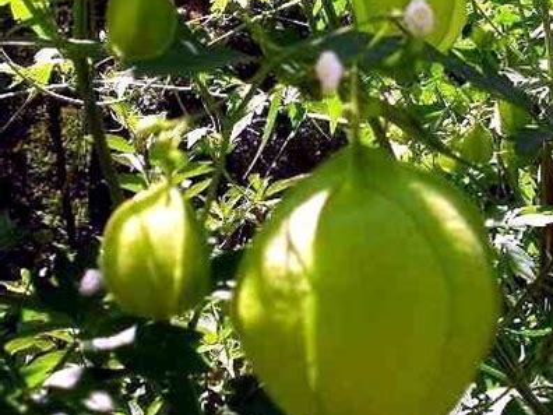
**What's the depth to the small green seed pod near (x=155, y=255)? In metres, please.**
0.204 m

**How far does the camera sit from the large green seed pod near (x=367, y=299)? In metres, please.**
0.187 m

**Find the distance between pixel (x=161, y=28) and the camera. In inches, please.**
8.3 in

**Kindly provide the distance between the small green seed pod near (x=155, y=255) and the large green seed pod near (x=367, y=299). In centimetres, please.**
2.9 cm

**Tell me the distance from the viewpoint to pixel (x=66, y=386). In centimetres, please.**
22.6 cm

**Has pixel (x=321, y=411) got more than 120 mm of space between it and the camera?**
yes

